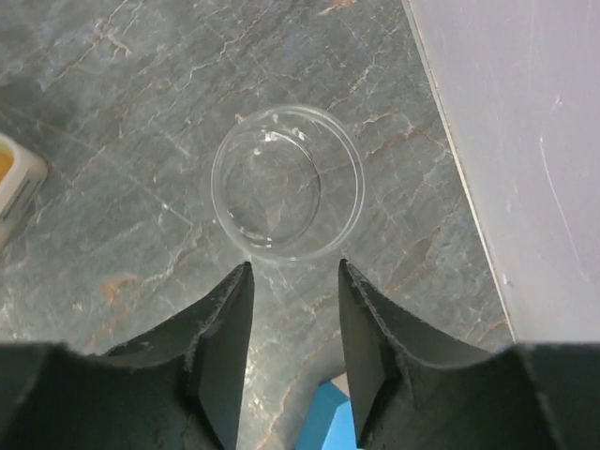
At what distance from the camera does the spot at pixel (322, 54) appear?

27.4 cm

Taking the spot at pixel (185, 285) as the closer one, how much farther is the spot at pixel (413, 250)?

6.1 cm

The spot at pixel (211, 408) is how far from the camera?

7.5 cm

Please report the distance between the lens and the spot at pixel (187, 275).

24.6 cm

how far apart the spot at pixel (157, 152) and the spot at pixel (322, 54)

12.8 cm

